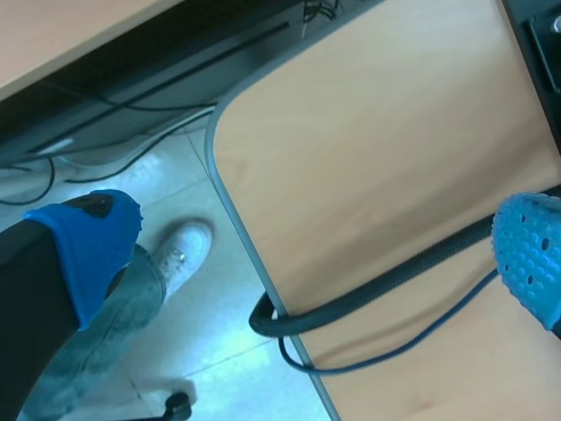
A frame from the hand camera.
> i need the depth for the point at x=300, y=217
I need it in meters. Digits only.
0.348
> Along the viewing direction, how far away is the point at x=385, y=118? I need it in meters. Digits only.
0.330
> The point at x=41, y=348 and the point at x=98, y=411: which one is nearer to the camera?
point at x=41, y=348
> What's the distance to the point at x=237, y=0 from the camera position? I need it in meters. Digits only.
0.480
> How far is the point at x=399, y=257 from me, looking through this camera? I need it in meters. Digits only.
0.351
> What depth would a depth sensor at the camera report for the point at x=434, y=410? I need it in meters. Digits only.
0.374
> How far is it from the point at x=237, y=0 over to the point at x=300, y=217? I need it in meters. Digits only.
0.277
